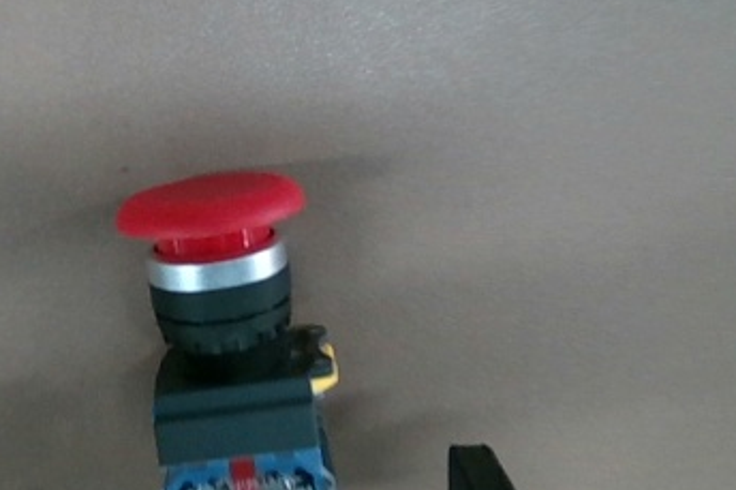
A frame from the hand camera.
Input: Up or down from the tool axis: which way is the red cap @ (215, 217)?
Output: Up.
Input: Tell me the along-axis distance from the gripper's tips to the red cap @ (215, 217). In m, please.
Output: About 0.008 meters.
